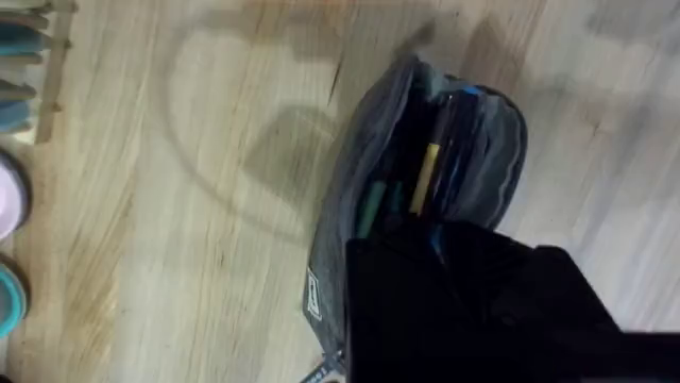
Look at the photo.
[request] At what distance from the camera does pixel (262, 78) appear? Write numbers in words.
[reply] thirty centimetres
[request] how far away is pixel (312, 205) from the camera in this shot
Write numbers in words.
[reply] thirty-two centimetres
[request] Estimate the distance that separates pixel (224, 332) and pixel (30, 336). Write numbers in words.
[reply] eighteen centimetres
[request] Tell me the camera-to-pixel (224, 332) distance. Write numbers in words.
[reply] thirty-five centimetres
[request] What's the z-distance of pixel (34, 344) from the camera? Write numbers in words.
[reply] thirty-five centimetres
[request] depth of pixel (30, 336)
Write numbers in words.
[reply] thirty-five centimetres
